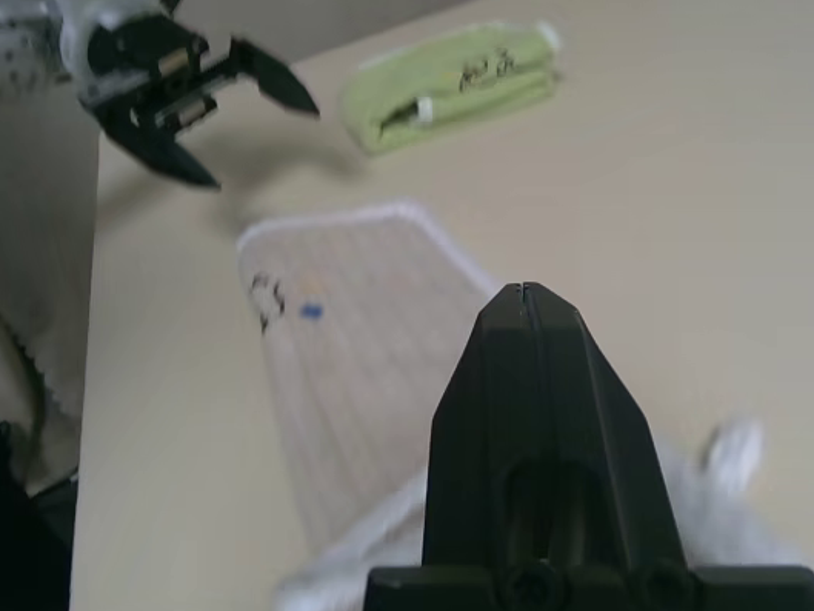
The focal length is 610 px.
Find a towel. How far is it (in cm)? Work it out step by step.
Location: (487, 70)
Opposite edges: (344, 116), (559, 47)
Apparent size = sqrt((559 - 344)^2 + (116 - 47)^2) = 226 px
Physical size ≈ 16.5 cm
Depth = focal length * physical size / apparent size = 610 * 16.5 / 226 = 44.5 cm
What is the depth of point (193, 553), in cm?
22.7
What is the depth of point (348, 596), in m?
0.190
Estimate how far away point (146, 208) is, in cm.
46.7
